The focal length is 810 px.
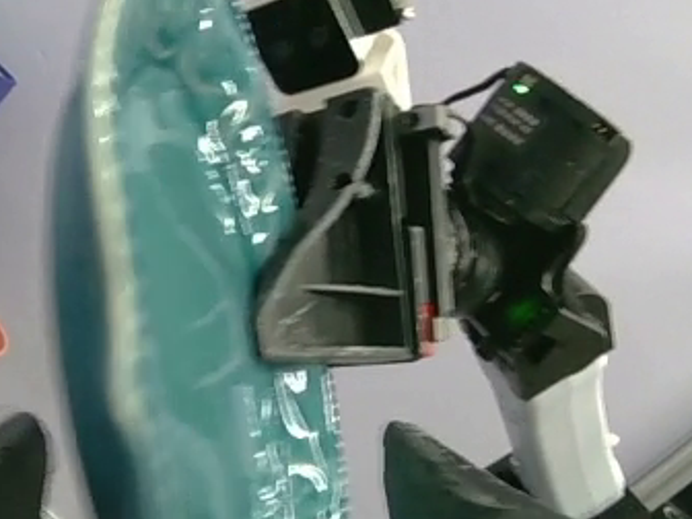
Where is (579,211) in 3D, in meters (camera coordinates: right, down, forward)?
(0.106, -0.021, 0.393)

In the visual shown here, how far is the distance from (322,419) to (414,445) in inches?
5.46

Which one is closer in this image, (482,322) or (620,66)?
(482,322)

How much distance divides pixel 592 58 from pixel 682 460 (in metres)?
0.421

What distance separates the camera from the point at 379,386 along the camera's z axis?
84.9cm

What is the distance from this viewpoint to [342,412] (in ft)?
2.796

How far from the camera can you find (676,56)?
0.819m

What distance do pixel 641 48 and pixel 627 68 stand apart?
0.022 m

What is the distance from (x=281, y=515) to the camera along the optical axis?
226 mm

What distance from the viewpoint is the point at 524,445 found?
51.4cm

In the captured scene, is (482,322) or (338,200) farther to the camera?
(482,322)

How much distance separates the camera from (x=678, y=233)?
2.771 ft

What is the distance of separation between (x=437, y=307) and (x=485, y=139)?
0.320ft

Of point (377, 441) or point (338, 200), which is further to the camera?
point (377, 441)

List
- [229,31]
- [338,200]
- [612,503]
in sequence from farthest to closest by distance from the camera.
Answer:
[612,503] → [338,200] → [229,31]

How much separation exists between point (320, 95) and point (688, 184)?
0.601 metres

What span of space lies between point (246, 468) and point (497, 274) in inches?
8.66

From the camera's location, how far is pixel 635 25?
2.671 ft

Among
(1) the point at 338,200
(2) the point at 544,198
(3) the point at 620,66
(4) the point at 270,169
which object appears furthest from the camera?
(3) the point at 620,66

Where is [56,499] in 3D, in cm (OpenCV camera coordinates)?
(-32.5, 27.0, 85.1)

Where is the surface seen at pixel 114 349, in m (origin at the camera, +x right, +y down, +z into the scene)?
(-0.047, 0.018, 0.157)

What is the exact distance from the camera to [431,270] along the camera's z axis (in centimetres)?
30.6

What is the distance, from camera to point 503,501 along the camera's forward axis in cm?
10.4
